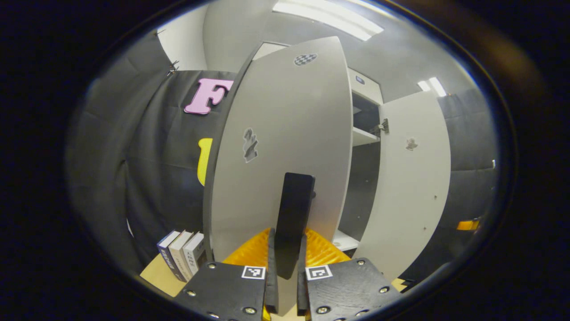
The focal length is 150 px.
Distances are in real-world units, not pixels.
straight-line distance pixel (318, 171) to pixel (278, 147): 6 cm
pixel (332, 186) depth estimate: 13 cm
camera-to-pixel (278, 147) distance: 16 cm
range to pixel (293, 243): 10 cm
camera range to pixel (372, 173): 42 cm
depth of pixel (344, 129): 13 cm
